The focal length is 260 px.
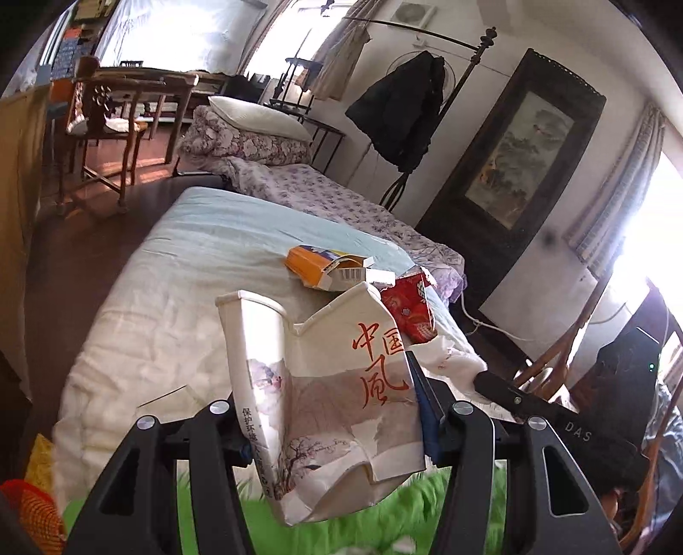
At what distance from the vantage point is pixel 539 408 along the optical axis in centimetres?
12.0

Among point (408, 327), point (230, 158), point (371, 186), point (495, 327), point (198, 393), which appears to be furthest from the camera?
point (371, 186)

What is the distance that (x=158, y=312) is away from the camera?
0.634 ft

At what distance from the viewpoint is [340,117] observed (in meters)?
1.852

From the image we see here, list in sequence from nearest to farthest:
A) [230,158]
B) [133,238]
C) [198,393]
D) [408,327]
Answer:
[198,393]
[408,327]
[133,238]
[230,158]

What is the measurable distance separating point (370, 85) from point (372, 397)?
2.205m

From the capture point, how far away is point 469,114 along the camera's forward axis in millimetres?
1253

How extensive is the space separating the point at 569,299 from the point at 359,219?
4.656ft

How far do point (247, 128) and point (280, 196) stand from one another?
0.611 m

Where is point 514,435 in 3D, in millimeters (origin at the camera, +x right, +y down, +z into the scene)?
(57, 51, 62)

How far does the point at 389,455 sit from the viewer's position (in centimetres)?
7.8

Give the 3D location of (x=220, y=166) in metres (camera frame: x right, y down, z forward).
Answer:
(-0.611, -0.569, 1.162)

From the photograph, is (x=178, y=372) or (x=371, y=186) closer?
(x=178, y=372)

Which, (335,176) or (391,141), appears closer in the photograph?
(391,141)

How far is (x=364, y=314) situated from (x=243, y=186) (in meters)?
1.145

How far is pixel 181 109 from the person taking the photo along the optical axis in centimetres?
144.7

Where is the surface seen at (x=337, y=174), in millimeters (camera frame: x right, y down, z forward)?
(-33, -797, 1931)

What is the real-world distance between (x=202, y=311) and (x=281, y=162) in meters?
1.533

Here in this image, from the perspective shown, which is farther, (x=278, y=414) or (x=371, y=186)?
(x=371, y=186)

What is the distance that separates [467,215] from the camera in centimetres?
136.1

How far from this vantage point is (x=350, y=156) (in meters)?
1.842

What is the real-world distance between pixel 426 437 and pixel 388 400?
21 millimetres

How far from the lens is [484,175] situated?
1.271 meters
